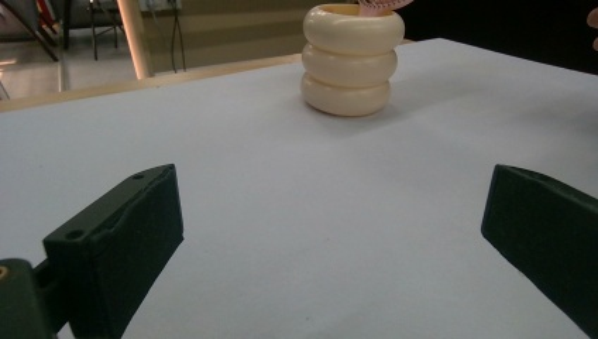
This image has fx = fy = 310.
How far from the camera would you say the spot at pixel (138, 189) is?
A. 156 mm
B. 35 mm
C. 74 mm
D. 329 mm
C.
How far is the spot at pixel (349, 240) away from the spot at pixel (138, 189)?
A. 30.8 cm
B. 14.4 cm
B.
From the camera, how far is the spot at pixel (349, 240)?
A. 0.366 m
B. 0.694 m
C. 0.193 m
C.
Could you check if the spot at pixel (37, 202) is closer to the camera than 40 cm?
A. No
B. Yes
B.
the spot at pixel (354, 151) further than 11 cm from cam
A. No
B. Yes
B.
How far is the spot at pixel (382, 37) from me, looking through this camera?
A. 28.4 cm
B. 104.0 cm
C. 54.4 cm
A.
